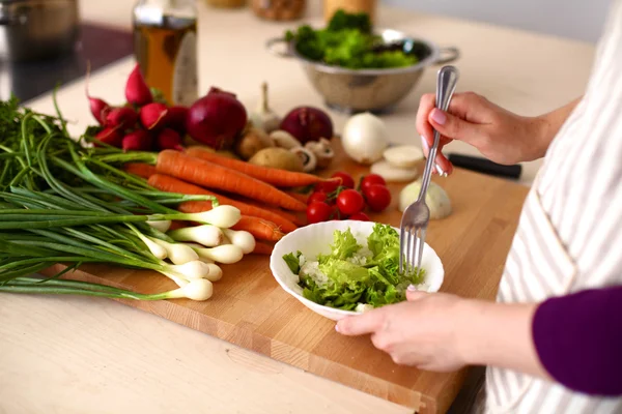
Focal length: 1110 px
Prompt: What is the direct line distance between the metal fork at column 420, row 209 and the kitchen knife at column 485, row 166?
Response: 11.0in

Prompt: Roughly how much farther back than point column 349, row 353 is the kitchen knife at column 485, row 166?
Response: 12.5in

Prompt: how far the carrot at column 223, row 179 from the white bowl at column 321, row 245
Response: 5.5in

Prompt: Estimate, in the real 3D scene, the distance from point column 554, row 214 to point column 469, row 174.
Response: 15.1in

